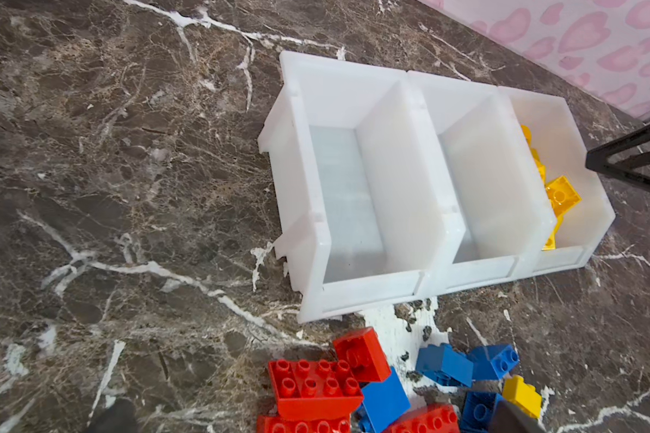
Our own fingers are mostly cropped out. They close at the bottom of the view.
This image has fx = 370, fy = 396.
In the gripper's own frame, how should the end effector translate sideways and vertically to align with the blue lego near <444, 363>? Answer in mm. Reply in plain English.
The in-plane displacement from the gripper axis to the blue lego near <444, 363> amounts to 107 mm to the right and 148 mm down.
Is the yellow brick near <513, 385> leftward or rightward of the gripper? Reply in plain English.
To center on the yellow brick near <513, 385>, the arm must translate right.
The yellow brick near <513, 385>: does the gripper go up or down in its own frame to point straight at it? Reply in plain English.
For pointing at the yellow brick near <513, 385>, the required vertical shift in the tool frame is down.
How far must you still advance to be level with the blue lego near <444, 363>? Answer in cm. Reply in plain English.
The fingertips would come level with the blue lego near <444, 363> after a forward move of 14.9 cm.
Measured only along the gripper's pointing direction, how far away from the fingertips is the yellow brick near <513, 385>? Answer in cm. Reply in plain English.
Counting only the direction the gripper points, the yellow brick near <513, 385> is ahead of the jaw tips by 17.3 cm.
